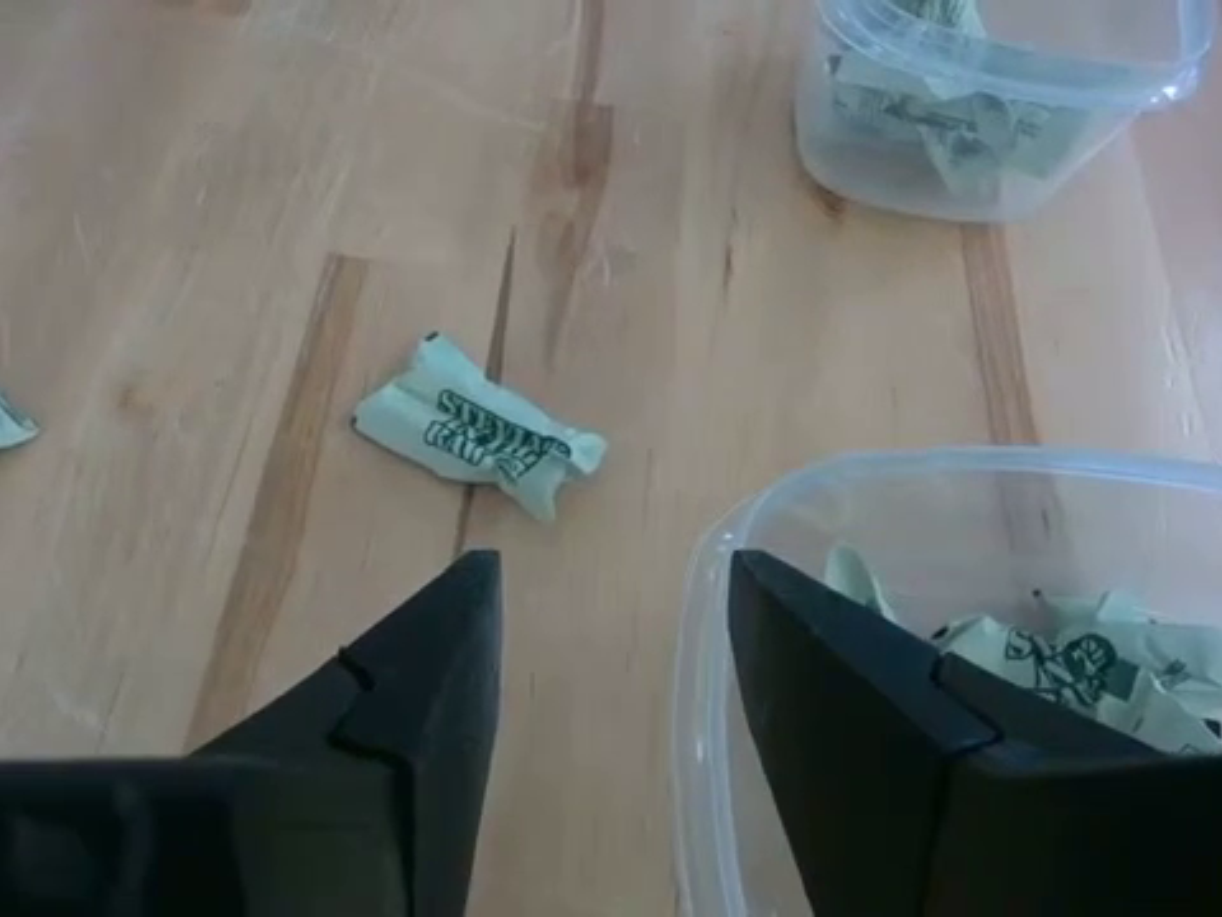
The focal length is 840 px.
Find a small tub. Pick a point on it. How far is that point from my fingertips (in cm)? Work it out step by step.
Where the fingertips would meet: at (635, 596), depth ≈ 10.9 cm
Small tub: at (963, 98), depth ≈ 19.2 cm
Forward = object depth − fingertip depth = 19.2 − 10.9 = 8.3 cm
Right of the fingertips ≈ 8.5 cm
Down from the fingertips ≈ -10.1 cm
Straight-line distance = √(forward² + right² + down²) = √(8.3² + 8.5² + (-10.1)²) = 15.6 cm
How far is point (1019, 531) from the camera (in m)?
0.186
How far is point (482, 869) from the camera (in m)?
0.149
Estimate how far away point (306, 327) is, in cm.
19.6
